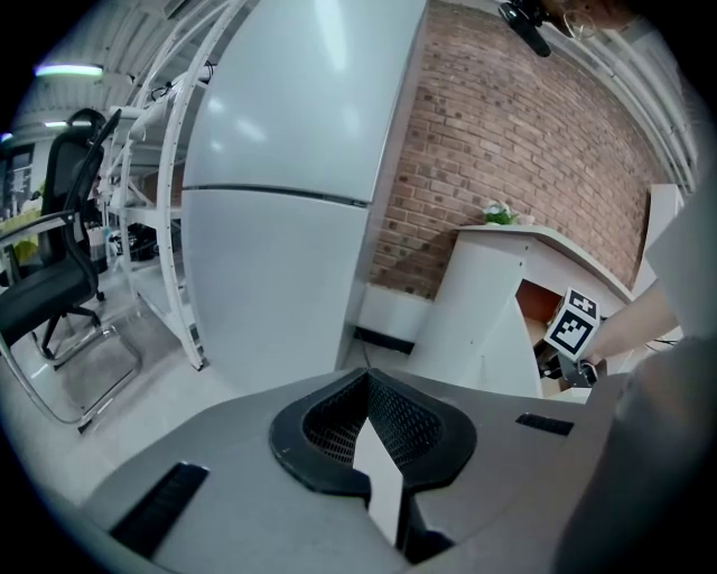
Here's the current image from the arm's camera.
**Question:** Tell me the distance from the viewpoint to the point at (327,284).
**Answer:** 11.5 inches

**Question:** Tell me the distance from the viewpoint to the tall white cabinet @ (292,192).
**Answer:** 9.6 inches

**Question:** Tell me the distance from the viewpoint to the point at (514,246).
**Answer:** 10.8 inches

